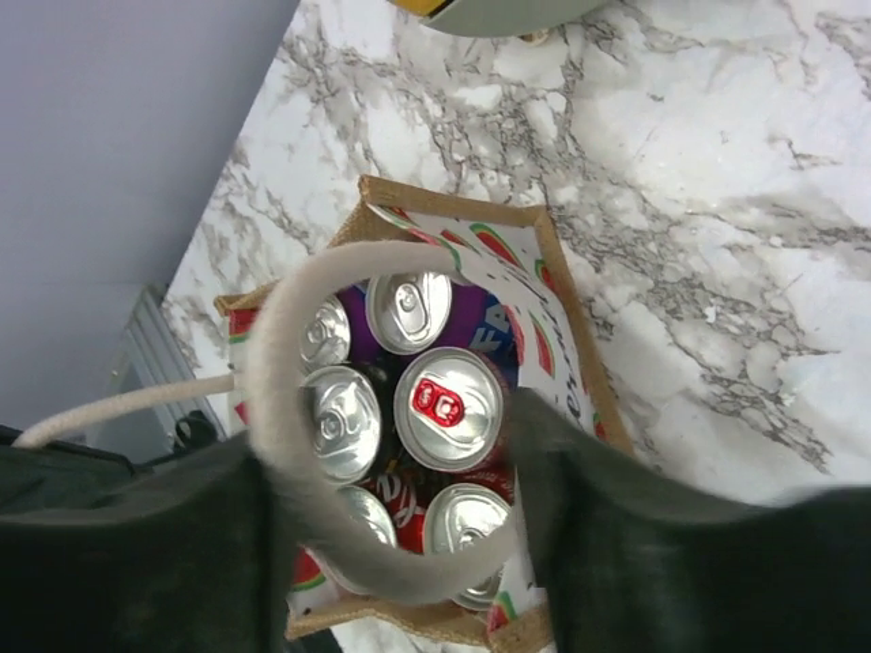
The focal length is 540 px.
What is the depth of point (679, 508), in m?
0.066
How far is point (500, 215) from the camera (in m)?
0.318
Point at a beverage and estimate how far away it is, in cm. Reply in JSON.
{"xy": [452, 393], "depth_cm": 21.9}
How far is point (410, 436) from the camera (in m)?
0.231
